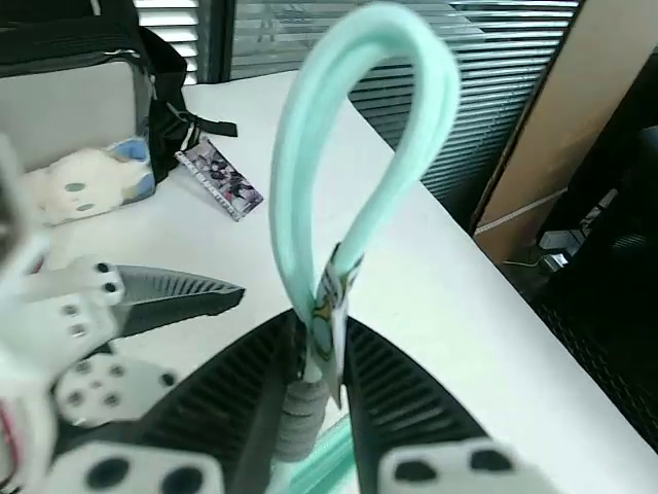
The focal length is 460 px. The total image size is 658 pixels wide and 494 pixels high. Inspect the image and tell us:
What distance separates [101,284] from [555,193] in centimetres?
136.3

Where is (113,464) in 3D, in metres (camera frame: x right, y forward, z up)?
(-0.036, 0.073, -0.034)

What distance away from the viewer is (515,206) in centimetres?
123.1

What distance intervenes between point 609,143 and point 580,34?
513mm

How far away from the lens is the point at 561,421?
456mm

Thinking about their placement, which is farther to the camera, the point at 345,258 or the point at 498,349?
the point at 498,349

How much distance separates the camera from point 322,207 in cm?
55.6

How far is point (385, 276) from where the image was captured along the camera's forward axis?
0.515 metres

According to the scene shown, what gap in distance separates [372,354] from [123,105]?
1.237ft

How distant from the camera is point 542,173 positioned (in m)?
1.189

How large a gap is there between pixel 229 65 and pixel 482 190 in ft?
2.690

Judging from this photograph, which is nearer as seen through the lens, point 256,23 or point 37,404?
point 37,404

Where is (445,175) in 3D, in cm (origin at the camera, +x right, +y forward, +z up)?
(26.8, 115.9, 17.9)

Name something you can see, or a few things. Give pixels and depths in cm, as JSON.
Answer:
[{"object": "small tag", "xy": [331, 293], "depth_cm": 11.8}, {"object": "card", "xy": [218, 176], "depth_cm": 52.2}]

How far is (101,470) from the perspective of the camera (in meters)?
0.072

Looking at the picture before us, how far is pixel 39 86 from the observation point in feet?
1.126

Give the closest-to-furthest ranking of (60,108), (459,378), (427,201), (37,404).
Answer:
(37,404) < (60,108) < (459,378) < (427,201)

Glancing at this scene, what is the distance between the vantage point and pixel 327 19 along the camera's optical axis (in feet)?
2.327
